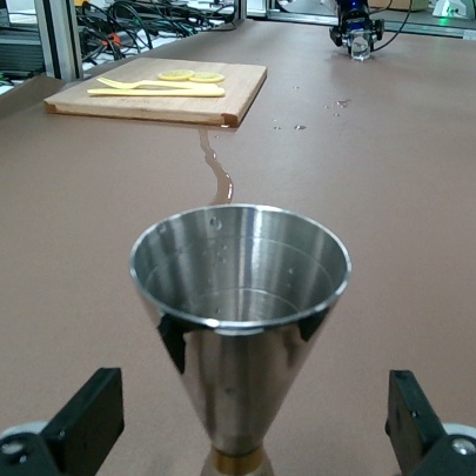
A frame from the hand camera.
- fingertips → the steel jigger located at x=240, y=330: 9 centimetres
